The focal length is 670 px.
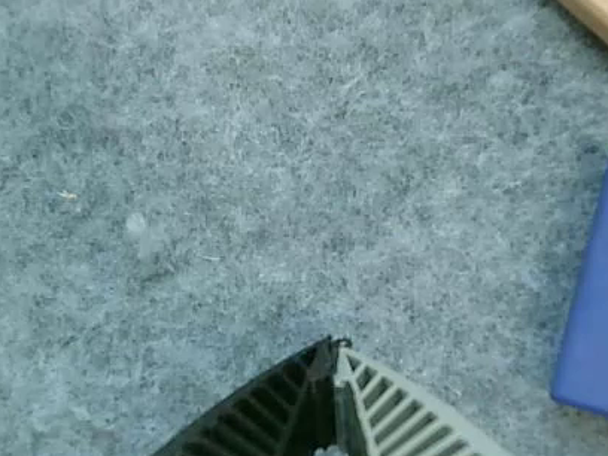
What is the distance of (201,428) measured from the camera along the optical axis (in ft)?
0.34

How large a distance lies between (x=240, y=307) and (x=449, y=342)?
1.76 inches

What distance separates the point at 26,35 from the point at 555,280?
13.3 centimetres

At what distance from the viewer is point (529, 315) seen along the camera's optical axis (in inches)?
4.95

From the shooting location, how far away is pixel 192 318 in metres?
0.15

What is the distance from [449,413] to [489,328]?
0.108 ft

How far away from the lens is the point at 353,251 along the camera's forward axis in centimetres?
13.8

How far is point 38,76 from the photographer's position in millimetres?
165

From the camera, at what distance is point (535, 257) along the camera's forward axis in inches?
4.98

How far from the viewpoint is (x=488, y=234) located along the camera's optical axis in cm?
13.0

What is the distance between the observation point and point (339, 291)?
0.452 ft

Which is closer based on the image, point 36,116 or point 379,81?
point 379,81

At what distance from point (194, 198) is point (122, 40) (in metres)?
0.04

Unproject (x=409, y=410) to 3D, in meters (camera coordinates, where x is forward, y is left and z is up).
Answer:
(0.102, -0.016, -0.028)

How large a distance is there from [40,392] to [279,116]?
0.271 feet

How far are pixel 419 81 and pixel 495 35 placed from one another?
0.02 m

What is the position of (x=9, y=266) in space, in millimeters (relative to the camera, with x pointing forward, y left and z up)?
(163, 68, -9)

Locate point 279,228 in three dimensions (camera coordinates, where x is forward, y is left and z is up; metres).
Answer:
(0.143, 0.005, 0.000)

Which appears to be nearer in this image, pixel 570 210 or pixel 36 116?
pixel 570 210

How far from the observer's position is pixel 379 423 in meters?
0.10

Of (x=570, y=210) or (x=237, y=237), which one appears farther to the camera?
(x=237, y=237)
